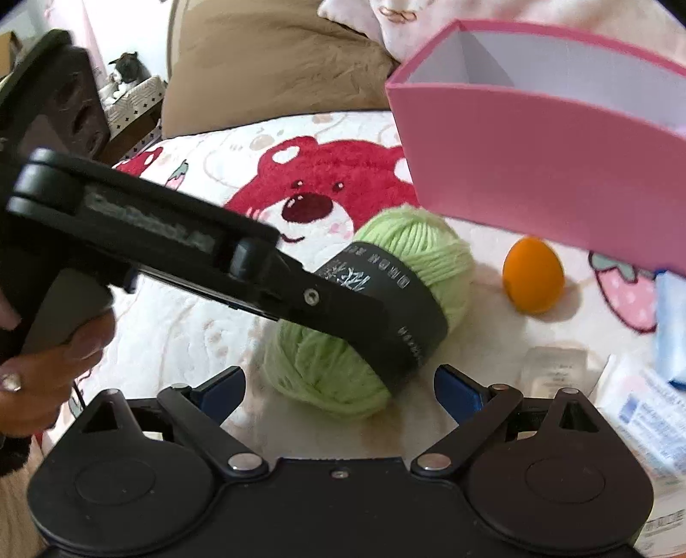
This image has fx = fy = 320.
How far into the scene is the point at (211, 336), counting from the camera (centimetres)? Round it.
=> About 24 cm from the camera.
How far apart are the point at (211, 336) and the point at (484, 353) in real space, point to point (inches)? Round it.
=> Roughly 8 in in a straight line.
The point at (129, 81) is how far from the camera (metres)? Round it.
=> About 0.94 m.
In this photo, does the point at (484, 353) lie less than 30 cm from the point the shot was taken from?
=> Yes.
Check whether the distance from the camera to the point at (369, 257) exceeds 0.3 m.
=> No.
